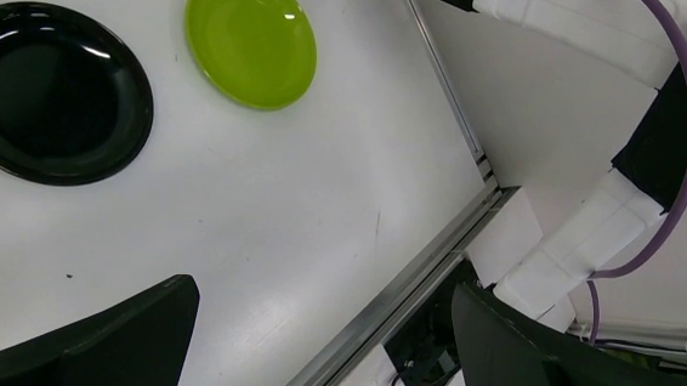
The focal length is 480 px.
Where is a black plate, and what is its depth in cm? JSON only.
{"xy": [54, 94], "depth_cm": 38.9}
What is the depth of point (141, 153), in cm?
43.6
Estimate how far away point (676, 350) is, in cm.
72.7
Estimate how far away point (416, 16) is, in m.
0.678
